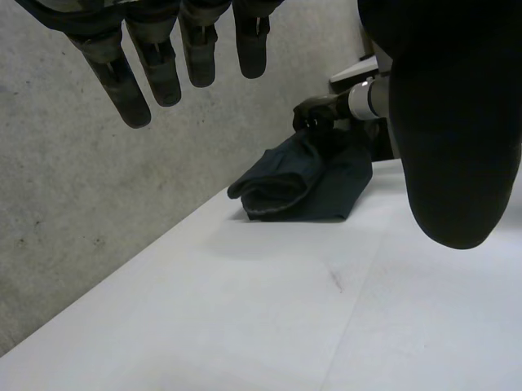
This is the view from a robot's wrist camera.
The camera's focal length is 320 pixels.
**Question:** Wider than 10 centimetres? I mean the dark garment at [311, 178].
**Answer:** Yes.

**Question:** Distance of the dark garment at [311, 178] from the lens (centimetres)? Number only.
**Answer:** 59

